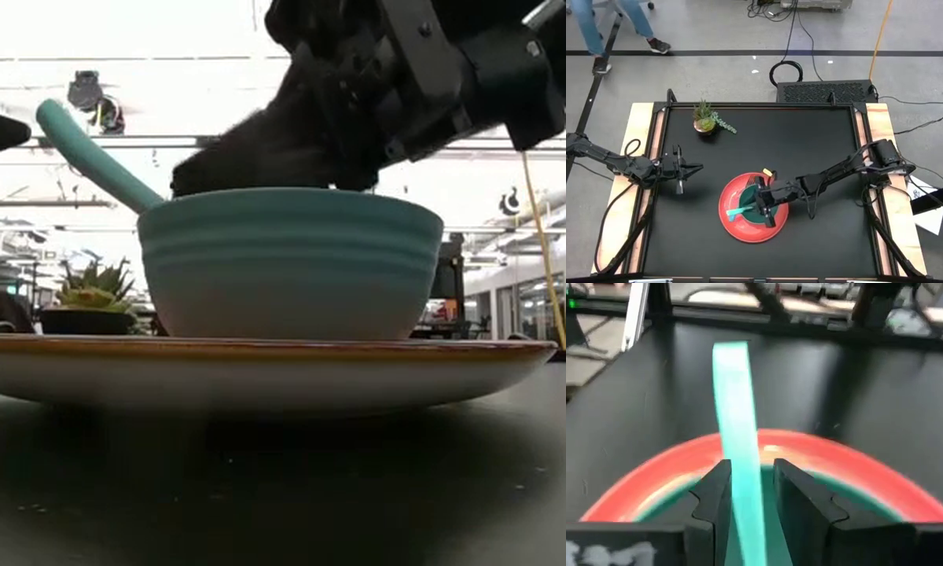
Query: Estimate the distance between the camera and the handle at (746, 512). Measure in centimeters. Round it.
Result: 10 centimetres
